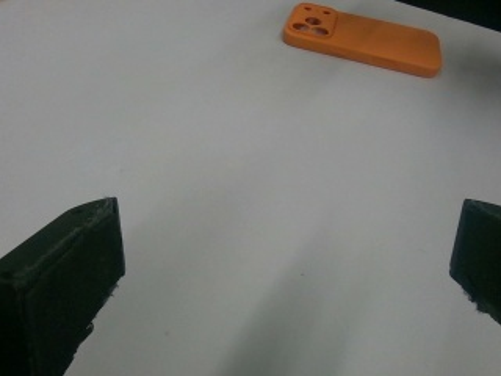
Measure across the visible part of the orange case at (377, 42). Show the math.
Real size ≈ 15.1 cm
Endpoints: (287, 21), (440, 57)
Apparent size = √((440 - 287)² + (57 - 21)²) = 157 px
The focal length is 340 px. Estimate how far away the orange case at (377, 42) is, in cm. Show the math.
Distance = focal length · real size / apparent size = 340 · 15.1 / 157 = 32.7 cm
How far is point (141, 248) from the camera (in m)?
0.183
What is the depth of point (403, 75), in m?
0.316
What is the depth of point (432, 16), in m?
0.405
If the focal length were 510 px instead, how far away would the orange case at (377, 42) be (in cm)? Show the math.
Distance = focal length · real size / apparent size = 510 · 15.1 / 157 = 49.1 cm
